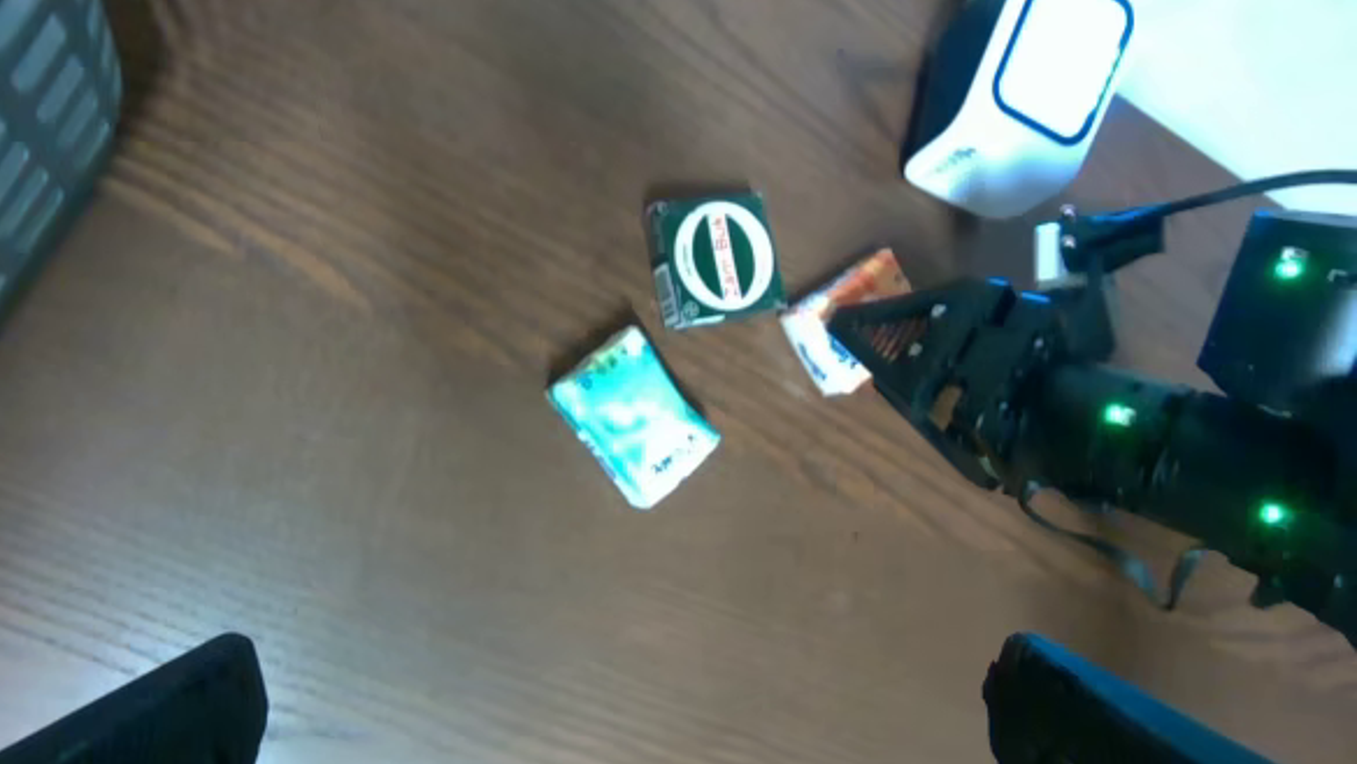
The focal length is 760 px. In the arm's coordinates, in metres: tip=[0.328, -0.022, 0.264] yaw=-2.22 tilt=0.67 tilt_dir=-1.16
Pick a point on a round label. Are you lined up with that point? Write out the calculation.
Round label: at (723, 247)
Going straight down, the gripper lands at: (403, 546)
Error right in the image ~ 0.152 m
Error up in the image ~ 0.154 m
Image right, in the arm's axes = (cos(yaw), sin(yaw)) = (cos(-2.22), sin(-2.22)) = (-0.605, -0.797)
Image up, in the arm's axes = (-sin(yaw), cos(yaw)) = (0.797, -0.605)
Move = error right * image right + error up * image up = 0.152 * (-0.605, -0.797) + 0.154 * (0.797, -0.605) = (0.031, -0.214) m
Goal = tip + move = (0.328, -0.022) + (0.031, -0.214) = (0.359, -0.236) m
Length of the move = sqrt(0.031**2 + (-0.214)**2) = 0.216 m
Lined up (within 0.02 m)? 0.216 >= 0.02, so no
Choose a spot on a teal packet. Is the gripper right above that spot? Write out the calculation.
Teal packet: at (642, 430)
Going straight down, the gripper lands at: (403, 546)
Error right in the image ~ 0.105 m
Error up in the image ~ 0.056 m
Image right, in the arm's axes = (cos(yaw), sin(yaw)) = (cos(-2.22), sin(-2.22)) = (-0.605, -0.797)
Image up, in the arm's axes = (-sin(yaw), cos(yaw)) = (0.797, -0.605)
Move = error right * image right + error up * image up = 0.105 * (-0.605, -0.797) + 0.056 * (0.797, -0.605) = (-0.019, -0.118) m
Goal = tip + move = (0.328, -0.022) + (-0.019, -0.118) = (0.309, -0.140) m
Length of the move = sqrt((-0.019)**2 + (-0.118)**2) = 0.120 m
Lined up (within 0.02 m)? 0.120 >= 0.02, so no
